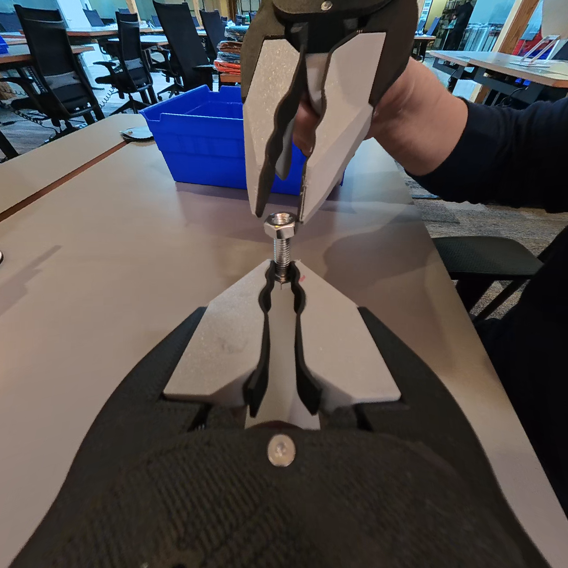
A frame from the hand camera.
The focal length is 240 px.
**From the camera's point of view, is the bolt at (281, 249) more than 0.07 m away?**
yes

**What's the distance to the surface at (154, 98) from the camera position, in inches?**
It's about 143.9 in away.

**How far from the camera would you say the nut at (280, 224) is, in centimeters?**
Approximately 12.4 cm.

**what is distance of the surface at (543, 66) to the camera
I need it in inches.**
About 66.5 in from the camera.

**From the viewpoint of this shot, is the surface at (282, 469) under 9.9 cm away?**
yes

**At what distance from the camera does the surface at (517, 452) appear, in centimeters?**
Somewhere near 15.6 cm.

